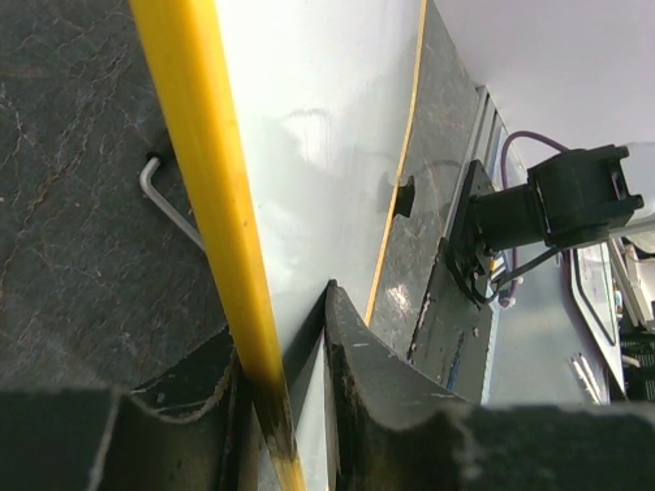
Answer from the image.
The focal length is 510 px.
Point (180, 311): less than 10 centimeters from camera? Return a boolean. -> False
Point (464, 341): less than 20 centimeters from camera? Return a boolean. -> False
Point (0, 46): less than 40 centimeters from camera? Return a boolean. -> True
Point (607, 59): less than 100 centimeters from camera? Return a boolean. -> True
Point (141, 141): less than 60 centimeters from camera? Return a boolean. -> True
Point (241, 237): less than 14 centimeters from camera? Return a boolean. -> True
